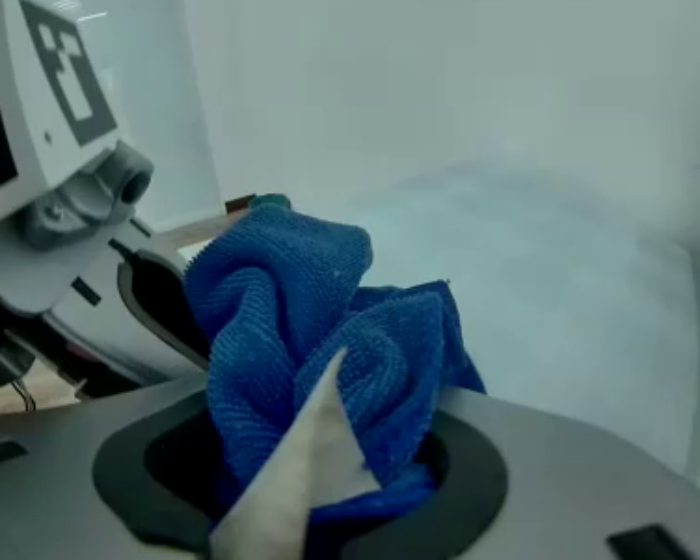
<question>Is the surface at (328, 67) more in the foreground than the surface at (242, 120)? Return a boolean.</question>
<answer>true</answer>
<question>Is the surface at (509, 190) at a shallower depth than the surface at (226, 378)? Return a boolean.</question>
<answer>false</answer>
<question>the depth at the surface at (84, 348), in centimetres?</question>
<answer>The surface at (84, 348) sits about 7.2 cm away.</answer>
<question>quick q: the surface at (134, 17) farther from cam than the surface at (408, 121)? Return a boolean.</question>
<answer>true</answer>
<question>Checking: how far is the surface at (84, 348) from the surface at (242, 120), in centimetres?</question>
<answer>Somewhere around 156.1 cm.</answer>
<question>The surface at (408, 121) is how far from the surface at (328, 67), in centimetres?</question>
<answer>approx 34.2 cm</answer>
